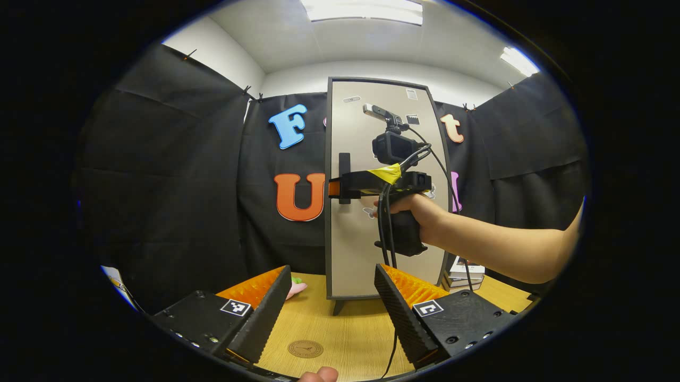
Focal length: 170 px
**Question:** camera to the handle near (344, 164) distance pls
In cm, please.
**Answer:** 45.4cm

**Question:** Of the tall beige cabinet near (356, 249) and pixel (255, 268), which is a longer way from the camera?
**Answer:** pixel (255, 268)

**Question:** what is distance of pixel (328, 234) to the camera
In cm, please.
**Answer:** 45.9cm

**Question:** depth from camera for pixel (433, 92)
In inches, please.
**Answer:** 43.2in

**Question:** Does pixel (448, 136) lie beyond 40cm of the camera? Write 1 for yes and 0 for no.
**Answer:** 1

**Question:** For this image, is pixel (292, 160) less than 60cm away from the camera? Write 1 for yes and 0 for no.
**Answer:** 0

